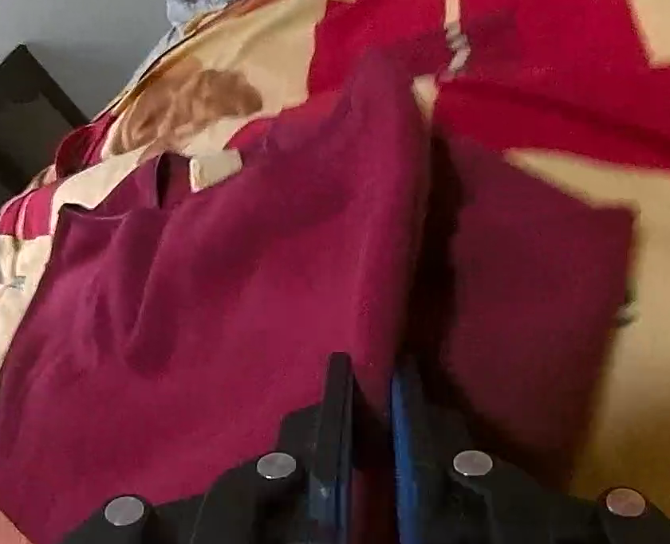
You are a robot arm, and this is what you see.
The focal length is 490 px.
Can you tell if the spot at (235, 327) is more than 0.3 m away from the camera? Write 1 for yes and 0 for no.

0

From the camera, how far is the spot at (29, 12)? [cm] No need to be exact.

132

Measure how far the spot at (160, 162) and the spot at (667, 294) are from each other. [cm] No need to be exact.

30

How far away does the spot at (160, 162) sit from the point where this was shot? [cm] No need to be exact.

31

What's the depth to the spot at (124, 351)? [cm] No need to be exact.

25

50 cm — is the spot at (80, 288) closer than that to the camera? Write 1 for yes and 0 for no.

1

